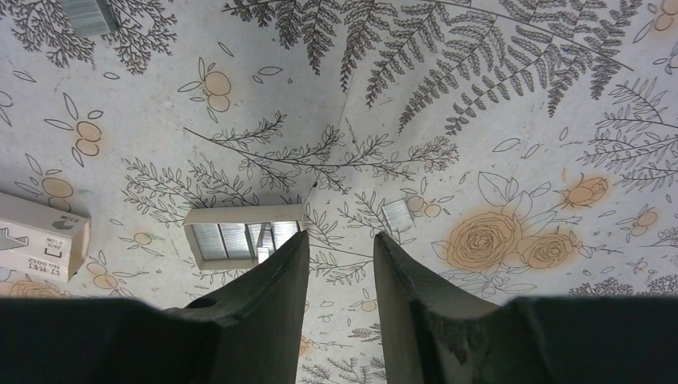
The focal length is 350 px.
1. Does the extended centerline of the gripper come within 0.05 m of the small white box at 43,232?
No.
